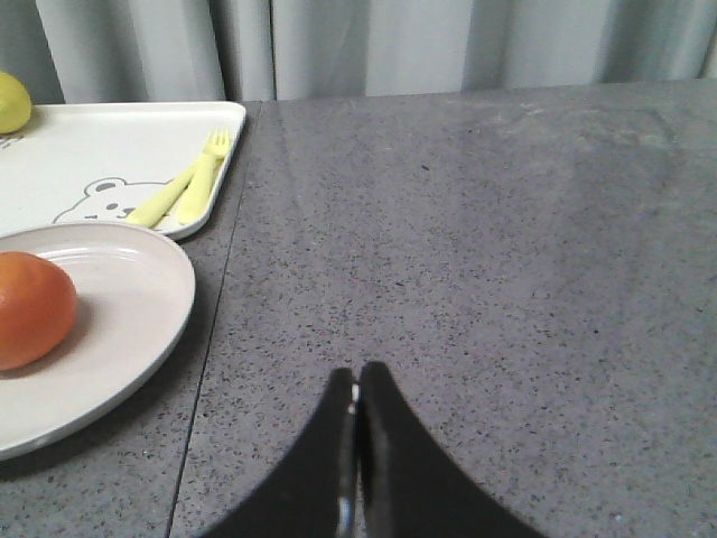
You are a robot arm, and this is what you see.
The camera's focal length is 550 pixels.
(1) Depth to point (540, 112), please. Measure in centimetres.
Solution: 61.8 centimetres
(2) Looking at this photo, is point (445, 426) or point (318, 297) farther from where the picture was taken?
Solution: Point (318, 297)
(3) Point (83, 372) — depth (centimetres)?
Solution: 32.1 centimetres
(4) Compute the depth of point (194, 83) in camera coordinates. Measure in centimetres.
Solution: 65.5 centimetres
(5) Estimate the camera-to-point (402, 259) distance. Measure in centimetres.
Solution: 40.6 centimetres
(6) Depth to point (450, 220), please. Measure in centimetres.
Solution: 44.6 centimetres
